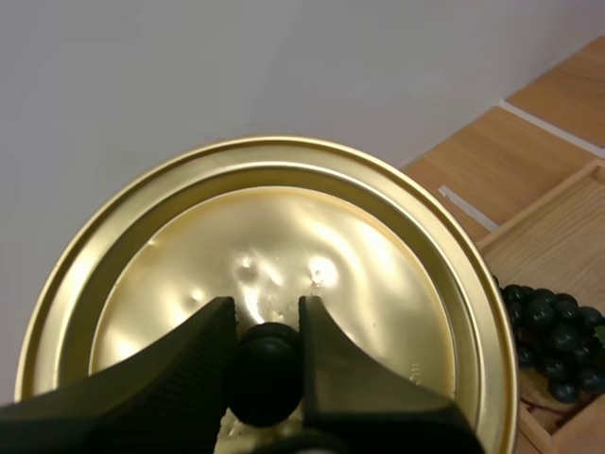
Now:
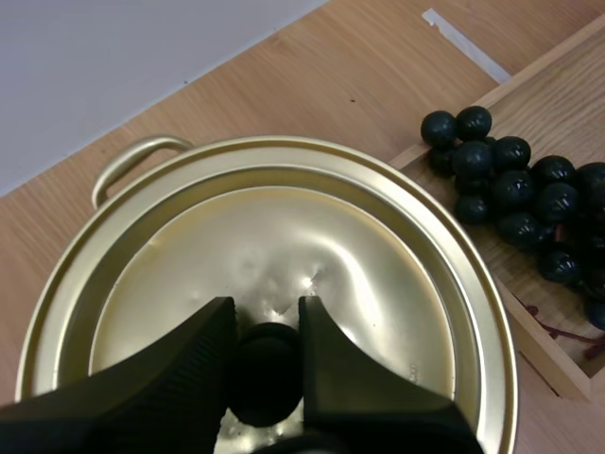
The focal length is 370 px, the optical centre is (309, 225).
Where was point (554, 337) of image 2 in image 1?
[531, 411]
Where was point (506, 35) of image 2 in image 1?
[495, 200]
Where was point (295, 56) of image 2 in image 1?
hidden
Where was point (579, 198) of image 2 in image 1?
[523, 311]
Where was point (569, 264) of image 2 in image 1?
[528, 354]
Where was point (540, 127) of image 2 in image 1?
[518, 262]
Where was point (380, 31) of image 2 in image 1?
hidden
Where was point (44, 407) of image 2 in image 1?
on the gripper
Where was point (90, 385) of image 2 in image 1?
on the gripper
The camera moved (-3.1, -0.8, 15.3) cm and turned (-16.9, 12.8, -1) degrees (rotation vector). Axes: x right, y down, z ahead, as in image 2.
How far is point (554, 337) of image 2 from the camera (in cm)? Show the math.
Same point in image 1: (531, 411)
Lens distortion: small
Without the rotation = (531, 411) rotated by (16.9, -12.8, 1) degrees = (414, 281)
Shift in x = 414 - 554 = -140 px
Pixels from centre = 414 - 309 = 105 px
Depth = (focal length * move right - pixels from centre * move ahead) / shift = (370 * (-3.1) - 105 * 15.3) / (-140) = (-1147 - 1606.5) / (-140) = -2753.5 / (-140) = 19.7 cm
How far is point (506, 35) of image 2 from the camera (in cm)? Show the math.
Same point in image 1: (495, 200)
Lens distortion: small
Without the rotation = (495, 200) rotated by (16.9, -12.8, 1) degrees = (409, 94)
Shift in x = 409 - 506 = -97 px
Pixels from centre = 409 - 309 = 100 px
Depth = (focal length * move right - pixels from centre * move ahead) / shift = (370 * (-3.1) - 100 * 15.3) / (-97) = (-1147 - 1530) / (-97) = -2677 / (-97) = 27.6 cm
